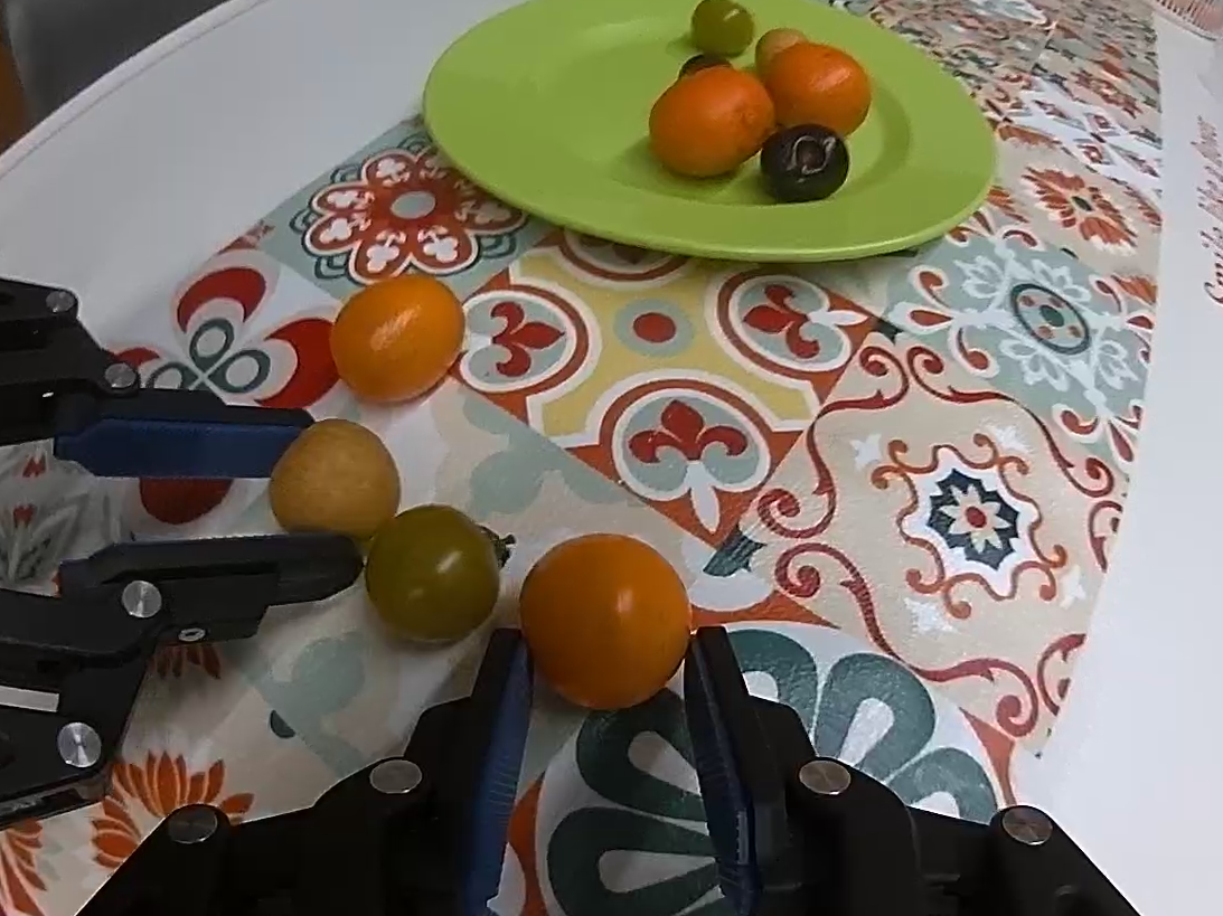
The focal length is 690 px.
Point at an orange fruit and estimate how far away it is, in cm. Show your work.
Pixel: (603, 621)
Edge pixels: (573, 539), (643, 702)
Span in pixels = √((643 − 573)² + (702 − 539)²) = 177 px
Actual span ≈ 3.0 cm
Depth = focal length × actual span / span in pixels = 690 × 3.0 / 177 = 11.7 cm
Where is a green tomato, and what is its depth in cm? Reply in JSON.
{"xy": [433, 573], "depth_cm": 12.8}
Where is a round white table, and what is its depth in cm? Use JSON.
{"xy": [172, 161], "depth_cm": 25.1}
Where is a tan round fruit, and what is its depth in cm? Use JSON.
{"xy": [334, 479], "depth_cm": 13.0}
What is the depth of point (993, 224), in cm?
21.7
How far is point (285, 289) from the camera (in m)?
0.20
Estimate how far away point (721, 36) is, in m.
0.26
